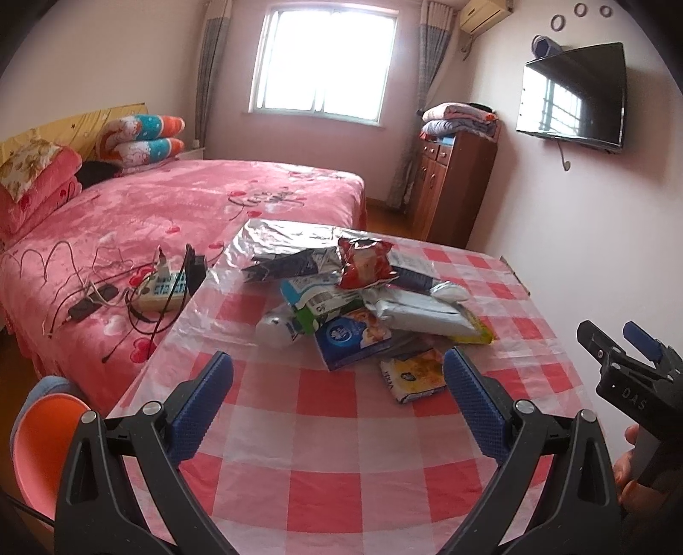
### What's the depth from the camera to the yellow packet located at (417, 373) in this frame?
0.257 m

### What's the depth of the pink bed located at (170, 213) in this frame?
0.789 m

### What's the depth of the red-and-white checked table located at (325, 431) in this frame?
0.204 m

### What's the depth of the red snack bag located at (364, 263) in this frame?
0.306 m

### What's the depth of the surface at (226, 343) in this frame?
0.270 m

